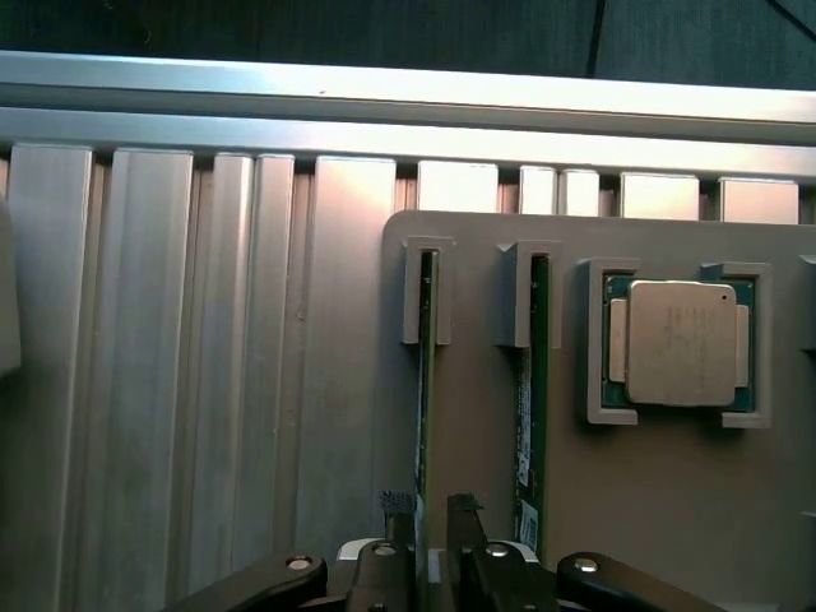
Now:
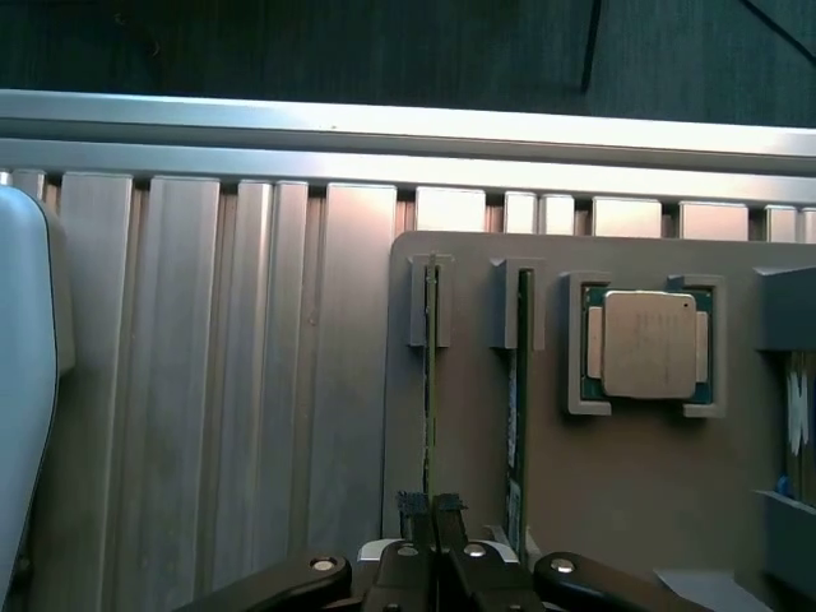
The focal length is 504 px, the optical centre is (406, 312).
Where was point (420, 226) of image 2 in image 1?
[422, 206]
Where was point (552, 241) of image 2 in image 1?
[570, 223]
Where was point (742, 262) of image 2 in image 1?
[790, 248]
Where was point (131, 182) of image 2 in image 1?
[92, 156]
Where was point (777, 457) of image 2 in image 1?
out of view
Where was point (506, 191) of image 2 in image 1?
[522, 166]
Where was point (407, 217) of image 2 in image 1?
[408, 196]
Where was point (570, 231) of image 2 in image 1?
[595, 212]
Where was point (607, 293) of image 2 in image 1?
[633, 283]
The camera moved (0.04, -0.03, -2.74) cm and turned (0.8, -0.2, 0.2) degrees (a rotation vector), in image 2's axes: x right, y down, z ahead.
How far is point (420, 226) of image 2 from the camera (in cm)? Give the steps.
Same point in image 1: (422, 206)
Lens distortion: small
Without the rotation = (422, 206) rotated by (-0.8, 0.2, -0.2) degrees = (423, 213)
Shift in y = 213 - 226 = -13 px
Pixels from centre = 213 - 312 = -99 px
Depth = (focal length * move down - pixels from centre * move ahead) / shift = (504 * (-0.03) - (-99) * (-2.74)) / (-13) = (-15.12 - 271.26) / (-13) = -286.38 / (-13) = 22.0 cm
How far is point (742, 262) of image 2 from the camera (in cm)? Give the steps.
Same point in image 1: (790, 248)
Lens distortion: small
Without the rotation = (790, 248) rotated by (-0.8, 0.2, -0.2) degrees = (792, 254)
Shift in x = 792 - 742 = 50 px
Pixels from centre = 792 - 406 = 386 px
Depth = (focal length * move right - pixels from centre * move ahead) / shift = (504 * 0.04 - 386 * (-2.74)) / 50 = (20.16 - (-1057.64)) / 50 = 1077.8 / 50 = 21.6 cm
